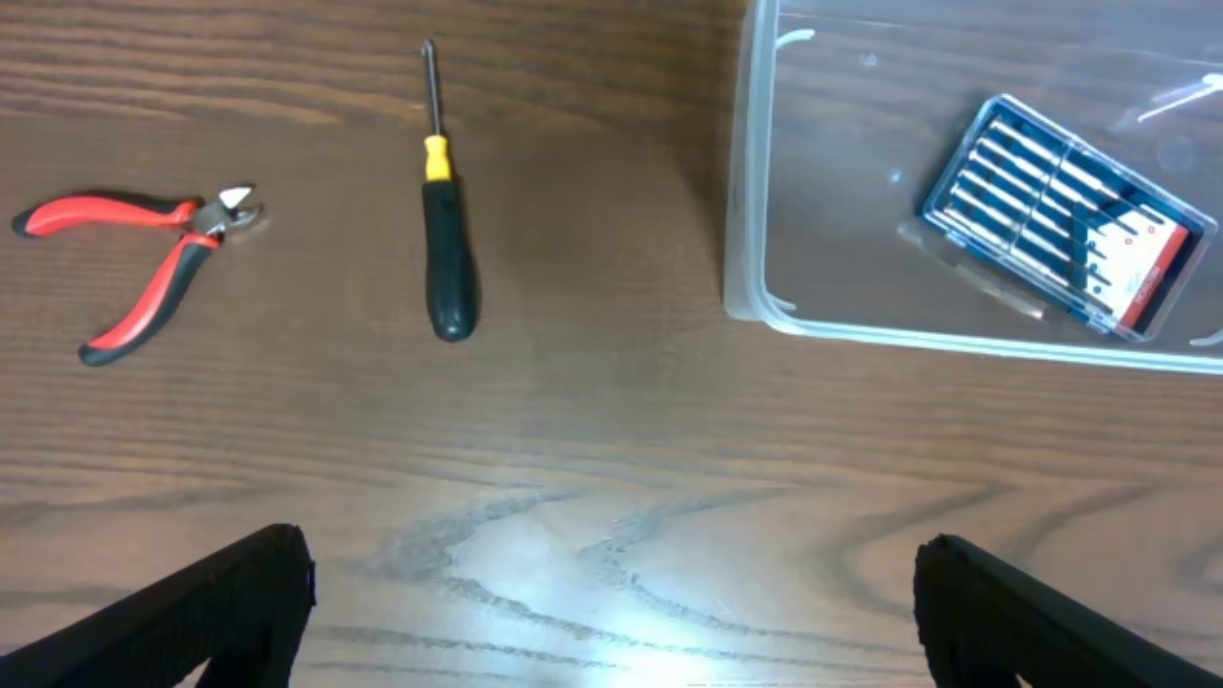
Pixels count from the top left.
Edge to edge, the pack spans 80 millimeters.
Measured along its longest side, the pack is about 142 millimeters.
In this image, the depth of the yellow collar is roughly 305 millimeters.
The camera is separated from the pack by 324 millimeters.
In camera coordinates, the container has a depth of 317 millimeters.
